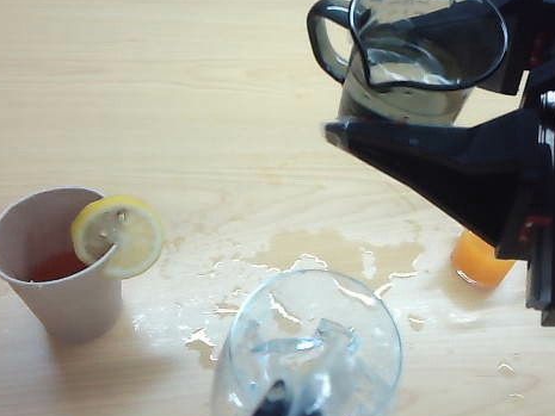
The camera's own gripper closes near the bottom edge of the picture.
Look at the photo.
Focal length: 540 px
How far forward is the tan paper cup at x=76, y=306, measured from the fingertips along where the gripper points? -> 19.5 cm
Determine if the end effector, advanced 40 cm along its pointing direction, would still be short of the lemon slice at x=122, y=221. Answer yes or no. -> no
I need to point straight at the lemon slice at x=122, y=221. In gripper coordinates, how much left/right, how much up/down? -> 12.9 cm to the left, then 10.1 cm down
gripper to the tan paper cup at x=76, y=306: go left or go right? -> left
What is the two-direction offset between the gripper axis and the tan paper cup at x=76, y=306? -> 15.9 cm to the left, then 15.2 cm down
